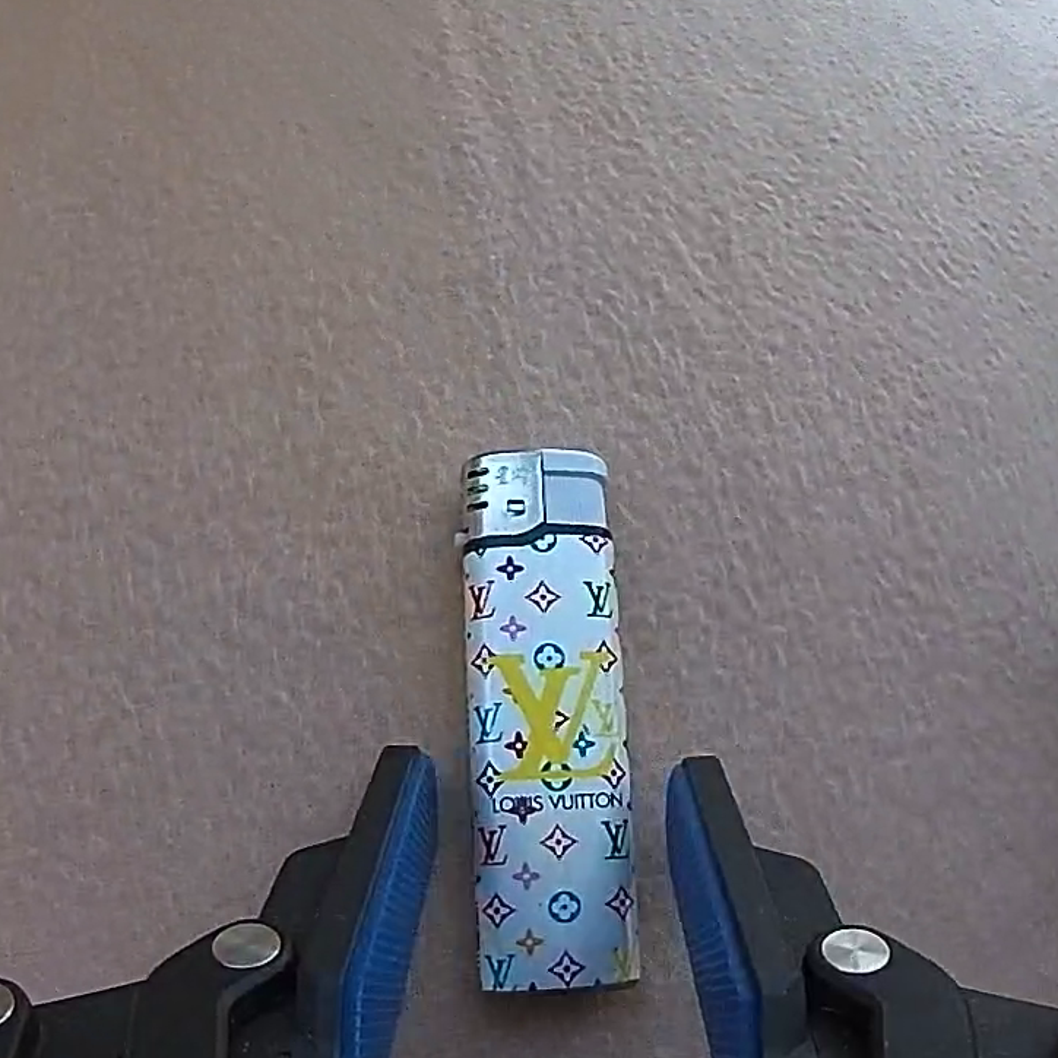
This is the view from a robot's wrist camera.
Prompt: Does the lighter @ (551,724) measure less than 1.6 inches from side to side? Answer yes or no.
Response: Yes.

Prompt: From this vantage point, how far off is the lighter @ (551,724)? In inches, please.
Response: 5 inches.

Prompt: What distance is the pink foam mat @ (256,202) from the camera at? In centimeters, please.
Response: 16 centimeters.

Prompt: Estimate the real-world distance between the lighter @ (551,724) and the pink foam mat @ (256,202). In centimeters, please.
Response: 12 centimeters.

